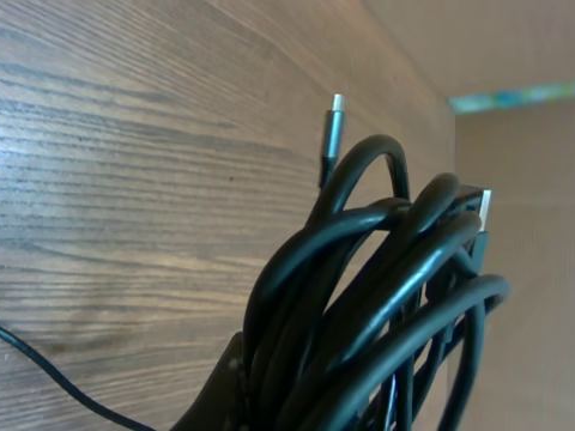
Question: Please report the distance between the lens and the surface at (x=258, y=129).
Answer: 379 millimeters from the camera.

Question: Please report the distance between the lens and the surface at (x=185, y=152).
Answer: 310 millimeters from the camera.

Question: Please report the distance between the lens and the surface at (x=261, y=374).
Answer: 78 millimeters from the camera.

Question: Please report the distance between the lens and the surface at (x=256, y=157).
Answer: 378 millimeters from the camera.

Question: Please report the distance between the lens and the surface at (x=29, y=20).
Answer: 221 millimeters from the camera.

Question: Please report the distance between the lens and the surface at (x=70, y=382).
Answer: 237 millimeters from the camera.

